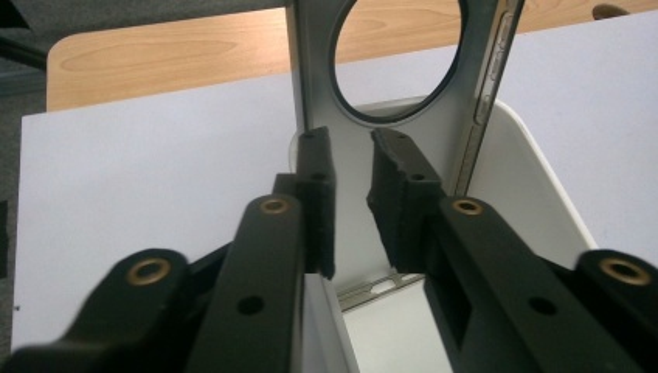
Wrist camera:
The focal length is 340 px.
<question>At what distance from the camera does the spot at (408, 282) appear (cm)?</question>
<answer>19.5</answer>
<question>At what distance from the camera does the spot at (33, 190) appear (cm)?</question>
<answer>20.0</answer>
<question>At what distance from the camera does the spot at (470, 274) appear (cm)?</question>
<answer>6.4</answer>
